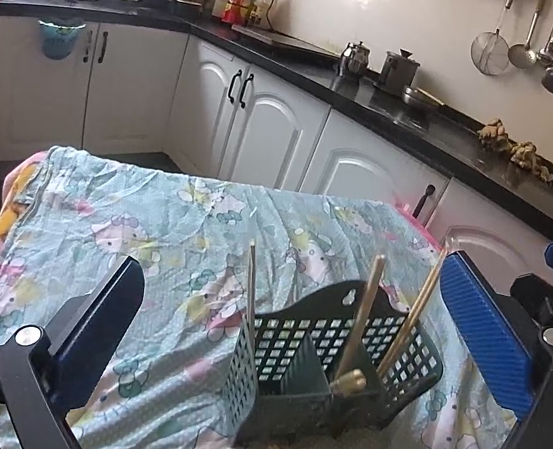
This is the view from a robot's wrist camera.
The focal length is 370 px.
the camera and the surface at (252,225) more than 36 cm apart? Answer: yes
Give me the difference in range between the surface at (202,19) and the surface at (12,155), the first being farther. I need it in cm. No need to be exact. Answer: 32 cm
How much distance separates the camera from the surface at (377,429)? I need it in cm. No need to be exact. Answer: 35 cm
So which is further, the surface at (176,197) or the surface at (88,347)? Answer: the surface at (176,197)
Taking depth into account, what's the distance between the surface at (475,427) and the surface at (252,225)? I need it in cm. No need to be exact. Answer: 46 cm
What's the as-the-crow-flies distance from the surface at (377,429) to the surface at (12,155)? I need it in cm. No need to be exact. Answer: 152 cm
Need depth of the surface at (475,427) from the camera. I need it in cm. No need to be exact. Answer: 36 cm
